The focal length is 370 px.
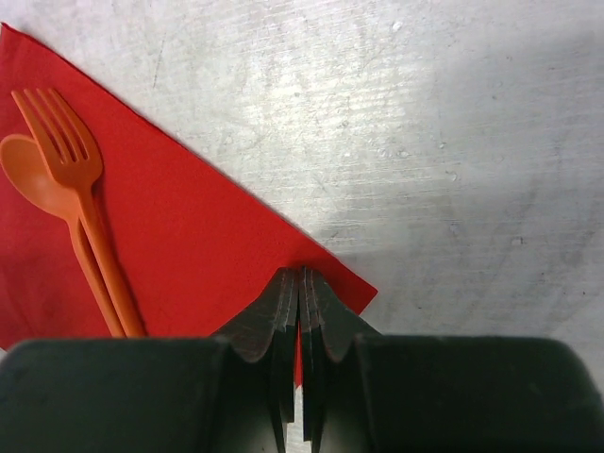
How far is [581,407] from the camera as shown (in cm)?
2.9

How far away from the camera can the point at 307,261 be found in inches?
5.82

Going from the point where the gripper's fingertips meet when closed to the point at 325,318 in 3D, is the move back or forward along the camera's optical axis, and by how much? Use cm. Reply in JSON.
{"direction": "back", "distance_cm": 5.9}

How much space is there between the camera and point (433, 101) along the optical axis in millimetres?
117

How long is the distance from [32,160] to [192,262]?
0.284 feet

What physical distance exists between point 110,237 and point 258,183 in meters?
0.09

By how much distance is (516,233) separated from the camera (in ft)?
0.39

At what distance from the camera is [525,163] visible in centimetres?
11.3

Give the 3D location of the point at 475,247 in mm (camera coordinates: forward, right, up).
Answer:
(125, 59, -8)

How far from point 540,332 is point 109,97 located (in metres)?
0.19

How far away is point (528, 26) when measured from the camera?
103 mm

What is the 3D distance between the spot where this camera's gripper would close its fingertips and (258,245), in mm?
18

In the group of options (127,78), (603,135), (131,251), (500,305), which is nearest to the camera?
(603,135)

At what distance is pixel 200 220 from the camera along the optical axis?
0.16m

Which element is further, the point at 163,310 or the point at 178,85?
the point at 163,310

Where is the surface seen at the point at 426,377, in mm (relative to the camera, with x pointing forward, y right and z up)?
(31, 11, -13)

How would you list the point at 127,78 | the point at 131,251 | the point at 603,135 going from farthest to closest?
the point at 131,251
the point at 127,78
the point at 603,135

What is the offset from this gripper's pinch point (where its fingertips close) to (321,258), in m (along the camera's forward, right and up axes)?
(-0.004, 0.011, 0.006)

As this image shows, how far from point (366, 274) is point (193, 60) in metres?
0.10

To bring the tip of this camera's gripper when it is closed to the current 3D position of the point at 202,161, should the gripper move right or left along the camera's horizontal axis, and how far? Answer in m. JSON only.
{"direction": "left", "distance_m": 0.037}

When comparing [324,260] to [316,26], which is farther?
[324,260]

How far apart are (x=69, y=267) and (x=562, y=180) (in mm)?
224

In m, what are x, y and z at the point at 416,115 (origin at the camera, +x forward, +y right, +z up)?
(0.120, 0.038, 0.036)

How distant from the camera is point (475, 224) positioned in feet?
0.40

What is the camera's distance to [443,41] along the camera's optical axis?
11.2cm

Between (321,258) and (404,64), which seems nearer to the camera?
(404,64)
